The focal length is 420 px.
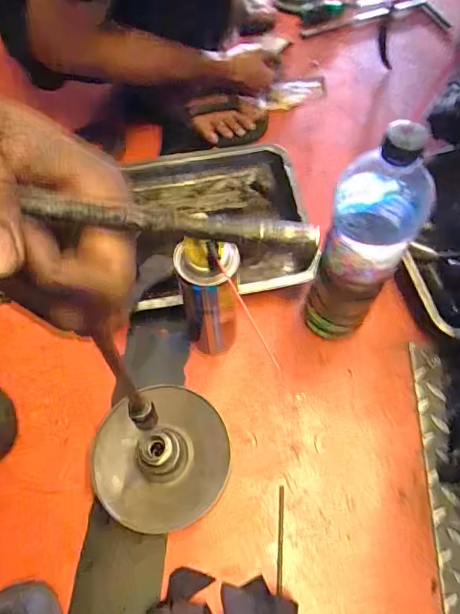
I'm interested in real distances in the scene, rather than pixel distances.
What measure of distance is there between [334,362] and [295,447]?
12.2 cm

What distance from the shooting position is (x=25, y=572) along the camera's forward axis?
1.478 feet

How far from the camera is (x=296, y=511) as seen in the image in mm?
485

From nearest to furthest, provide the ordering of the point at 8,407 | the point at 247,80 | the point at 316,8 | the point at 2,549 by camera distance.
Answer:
the point at 2,549, the point at 8,407, the point at 247,80, the point at 316,8

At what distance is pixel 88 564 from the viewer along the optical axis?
0.46 metres

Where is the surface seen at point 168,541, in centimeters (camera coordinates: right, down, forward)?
(-6.8, 26.2, 46.7)

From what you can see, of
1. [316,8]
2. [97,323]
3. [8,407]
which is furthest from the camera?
[316,8]

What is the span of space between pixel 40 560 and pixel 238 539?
8.57 inches

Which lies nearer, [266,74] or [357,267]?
[357,267]

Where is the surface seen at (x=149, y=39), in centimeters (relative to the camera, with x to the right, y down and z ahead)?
(-11.0, -36.6, 57.3)

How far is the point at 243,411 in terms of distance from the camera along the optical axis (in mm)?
533

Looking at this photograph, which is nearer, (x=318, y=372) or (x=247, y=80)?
(x=318, y=372)

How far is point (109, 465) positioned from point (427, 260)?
50.5 centimetres

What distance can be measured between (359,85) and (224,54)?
0.30m

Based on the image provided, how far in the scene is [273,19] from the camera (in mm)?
872

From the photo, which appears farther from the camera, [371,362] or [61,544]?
[371,362]

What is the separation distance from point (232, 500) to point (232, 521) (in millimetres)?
22

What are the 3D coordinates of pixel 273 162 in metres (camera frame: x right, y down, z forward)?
(0.069, -0.232, 0.668)

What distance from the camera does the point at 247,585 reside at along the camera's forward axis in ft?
1.48

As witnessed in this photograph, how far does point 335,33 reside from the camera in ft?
2.89

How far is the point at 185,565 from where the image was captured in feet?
1.51

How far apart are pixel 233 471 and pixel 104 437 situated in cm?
15.8

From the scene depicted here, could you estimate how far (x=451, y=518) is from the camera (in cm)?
47.2
